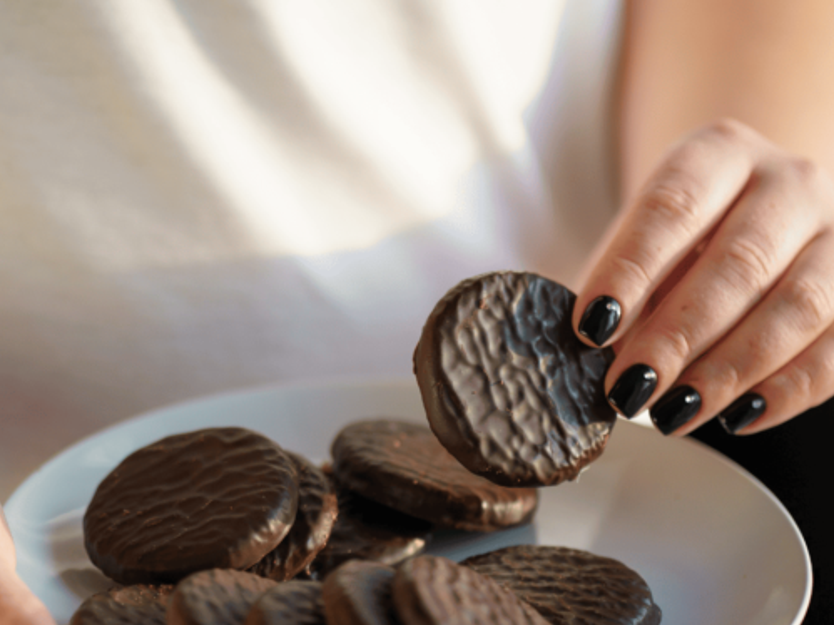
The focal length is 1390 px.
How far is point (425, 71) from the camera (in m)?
0.497
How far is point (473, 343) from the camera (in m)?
0.399
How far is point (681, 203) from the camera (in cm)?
38.8
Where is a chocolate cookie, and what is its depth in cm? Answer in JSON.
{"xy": [191, 505], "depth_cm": 39.1}
